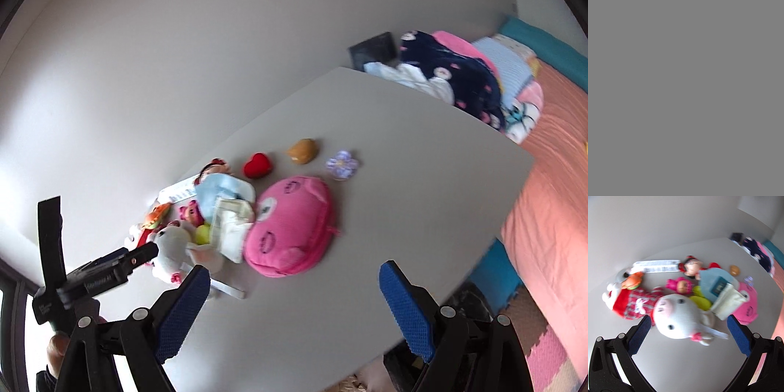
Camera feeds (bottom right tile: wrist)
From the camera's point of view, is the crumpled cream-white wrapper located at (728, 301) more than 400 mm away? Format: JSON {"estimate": false}
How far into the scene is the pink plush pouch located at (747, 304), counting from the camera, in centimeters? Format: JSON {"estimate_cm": 18.4}
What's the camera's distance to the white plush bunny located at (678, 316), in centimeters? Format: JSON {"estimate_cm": 14.1}
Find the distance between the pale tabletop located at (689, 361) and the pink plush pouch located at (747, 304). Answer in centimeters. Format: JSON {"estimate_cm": 18.8}
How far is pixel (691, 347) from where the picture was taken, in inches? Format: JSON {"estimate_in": 7.2}
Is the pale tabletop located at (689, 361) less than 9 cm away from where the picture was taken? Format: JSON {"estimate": false}
